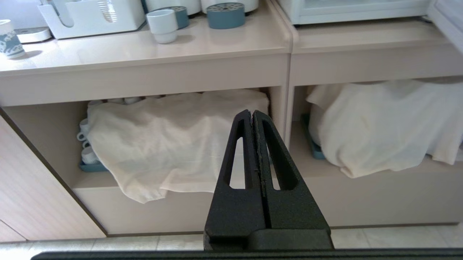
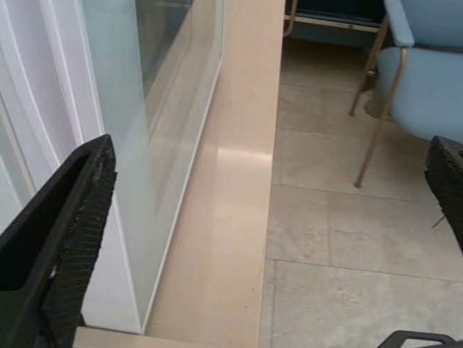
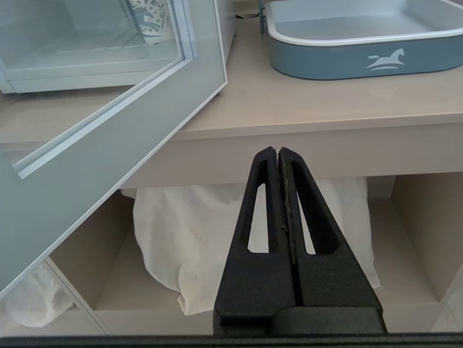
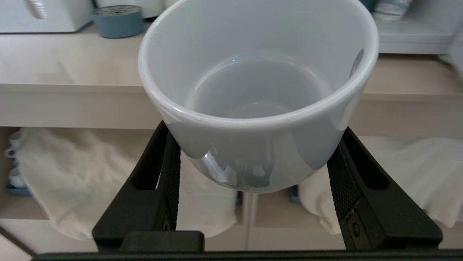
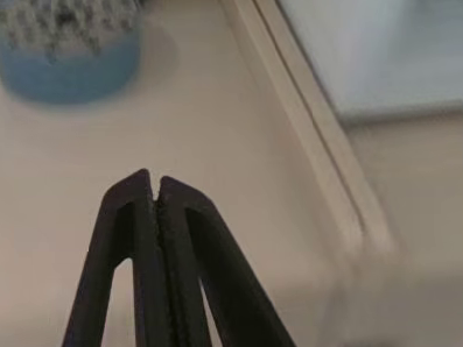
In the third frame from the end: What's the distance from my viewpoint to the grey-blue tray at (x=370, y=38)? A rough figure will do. about 44 centimetres
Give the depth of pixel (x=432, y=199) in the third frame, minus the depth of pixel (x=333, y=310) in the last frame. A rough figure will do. 14 centimetres
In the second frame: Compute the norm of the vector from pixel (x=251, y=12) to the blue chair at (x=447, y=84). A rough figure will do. about 106 centimetres
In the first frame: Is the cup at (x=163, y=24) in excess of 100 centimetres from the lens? no
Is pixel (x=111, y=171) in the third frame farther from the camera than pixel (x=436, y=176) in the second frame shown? yes
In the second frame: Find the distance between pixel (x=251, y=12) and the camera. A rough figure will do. about 75 centimetres
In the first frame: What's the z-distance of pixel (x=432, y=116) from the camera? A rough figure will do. about 78 centimetres
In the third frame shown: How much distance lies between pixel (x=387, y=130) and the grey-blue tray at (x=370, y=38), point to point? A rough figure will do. about 15 centimetres
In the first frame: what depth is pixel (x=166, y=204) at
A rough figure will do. about 97 centimetres
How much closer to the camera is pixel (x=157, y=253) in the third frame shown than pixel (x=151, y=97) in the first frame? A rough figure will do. 23 centimetres
